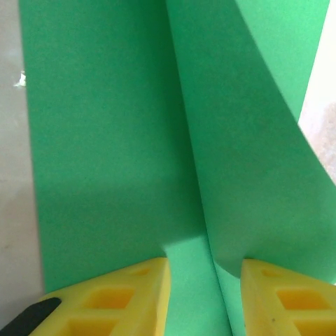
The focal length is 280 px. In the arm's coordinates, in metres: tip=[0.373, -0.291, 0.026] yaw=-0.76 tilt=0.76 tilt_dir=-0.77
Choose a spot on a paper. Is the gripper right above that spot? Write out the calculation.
Paper: pixel (109, 140)
Going straight down, the gripper lands at: (194, 261)
Offset right in the picture ≈ -0.023 m
Offset up in the picture ≈ 0.050 m
Picture right, in the arm's axes = (cos(yaw), sin(yaw)) = (cos(-0.76), sin(-0.76)) = (0.725, -0.689)
Picture up, in the arm's axes = (-sin(yaw), cos(yaw)) = (0.689, 0.725)
Move = offset right · picture right + offset up · picture up = -0.023 · (0.725, -0.689) + 0.050 · (0.689, 0.725) = (0.018, 0.052) m
Target = tip + move = (0.373, -0.291) + (0.018, 0.052) = (0.391, -0.239) m
Length of the move = √(0.018² + 0.052²) = 0.055 m
Lined up (within 0.02 m)? 0.055 ≥ 0.02, so no
